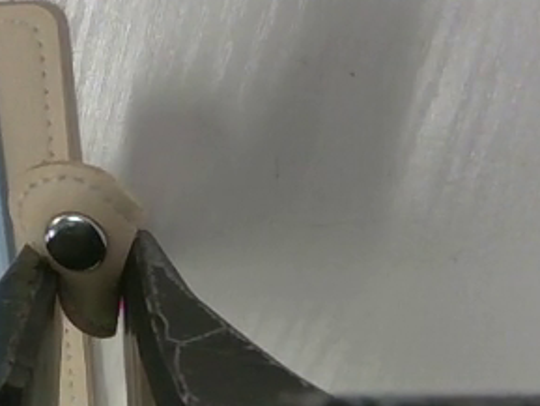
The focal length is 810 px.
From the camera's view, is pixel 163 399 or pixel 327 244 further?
pixel 327 244

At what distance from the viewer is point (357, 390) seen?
6.20 inches

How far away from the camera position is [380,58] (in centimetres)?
13.5

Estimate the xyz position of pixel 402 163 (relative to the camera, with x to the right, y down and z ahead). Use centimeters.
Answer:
(2.1, -0.7, 14.1)

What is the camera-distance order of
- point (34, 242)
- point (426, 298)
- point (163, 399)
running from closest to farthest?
point (163, 399), point (34, 242), point (426, 298)

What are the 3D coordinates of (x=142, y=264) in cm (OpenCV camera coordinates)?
(-1.9, 0.9, 12.0)

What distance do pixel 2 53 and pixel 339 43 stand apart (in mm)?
58

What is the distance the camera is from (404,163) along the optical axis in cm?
14.1

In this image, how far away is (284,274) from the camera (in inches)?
5.89

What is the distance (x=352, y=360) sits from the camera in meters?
0.15

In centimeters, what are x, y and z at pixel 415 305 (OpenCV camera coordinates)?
(2.4, 1.8, 15.0)

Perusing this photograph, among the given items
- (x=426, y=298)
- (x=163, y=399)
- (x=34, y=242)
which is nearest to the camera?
(x=163, y=399)

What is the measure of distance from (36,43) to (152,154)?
28mm

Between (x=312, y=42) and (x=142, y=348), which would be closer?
(x=142, y=348)

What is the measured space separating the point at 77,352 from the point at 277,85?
0.07m

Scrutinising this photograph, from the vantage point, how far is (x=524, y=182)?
0.14 metres

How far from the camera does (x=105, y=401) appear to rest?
0.534 feet

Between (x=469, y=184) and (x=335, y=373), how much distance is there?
1.68 inches

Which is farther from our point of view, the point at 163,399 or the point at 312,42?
the point at 312,42

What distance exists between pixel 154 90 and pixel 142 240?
0.086 ft

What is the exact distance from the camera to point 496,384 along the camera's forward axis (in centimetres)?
15.5

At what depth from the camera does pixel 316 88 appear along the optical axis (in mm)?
137

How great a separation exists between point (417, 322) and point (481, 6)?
0.181ft
